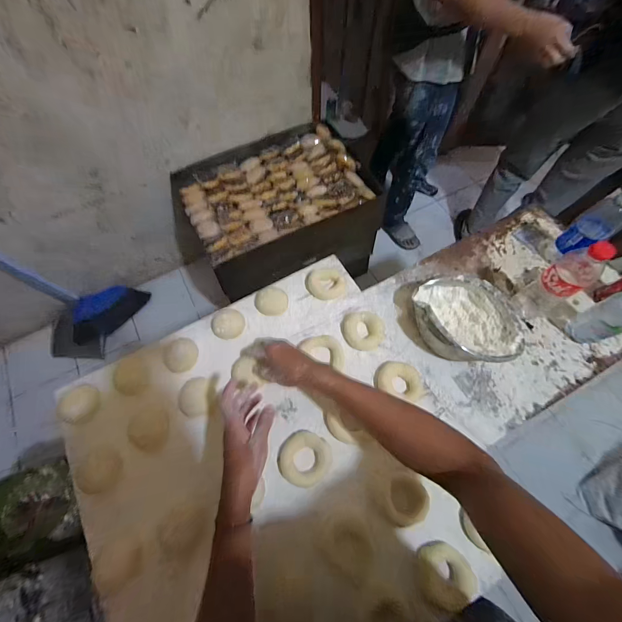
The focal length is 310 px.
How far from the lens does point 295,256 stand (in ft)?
3.899

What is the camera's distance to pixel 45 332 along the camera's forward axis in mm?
1525

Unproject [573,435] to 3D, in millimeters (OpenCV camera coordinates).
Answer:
(1052, 499, 1249)

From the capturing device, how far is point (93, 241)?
4.342ft

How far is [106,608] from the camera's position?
1.363ft

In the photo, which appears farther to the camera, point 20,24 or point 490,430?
point 20,24

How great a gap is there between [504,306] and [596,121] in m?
0.906

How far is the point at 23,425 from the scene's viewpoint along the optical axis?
4.989 ft

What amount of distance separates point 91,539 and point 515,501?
1.782 feet

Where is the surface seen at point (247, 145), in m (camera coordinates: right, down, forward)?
(-0.254, -0.669, 1.235)

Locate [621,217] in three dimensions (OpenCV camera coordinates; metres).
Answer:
(0.580, -0.176, 0.578)

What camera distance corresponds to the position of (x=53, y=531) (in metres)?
0.800

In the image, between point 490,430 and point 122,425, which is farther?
point 490,430

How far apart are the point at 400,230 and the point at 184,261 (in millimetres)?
1125

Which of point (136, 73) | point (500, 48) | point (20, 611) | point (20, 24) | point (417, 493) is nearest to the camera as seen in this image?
point (417, 493)

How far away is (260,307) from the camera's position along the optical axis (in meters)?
0.589

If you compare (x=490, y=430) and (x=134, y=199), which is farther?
(x=134, y=199)

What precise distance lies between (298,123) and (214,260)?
0.679 m

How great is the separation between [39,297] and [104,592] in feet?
5.039

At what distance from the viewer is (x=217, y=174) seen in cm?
119.4

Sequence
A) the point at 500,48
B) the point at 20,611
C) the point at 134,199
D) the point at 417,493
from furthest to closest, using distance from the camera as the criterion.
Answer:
the point at 500,48
the point at 134,199
the point at 20,611
the point at 417,493

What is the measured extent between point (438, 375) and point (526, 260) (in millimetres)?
367

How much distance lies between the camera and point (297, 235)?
3.715ft
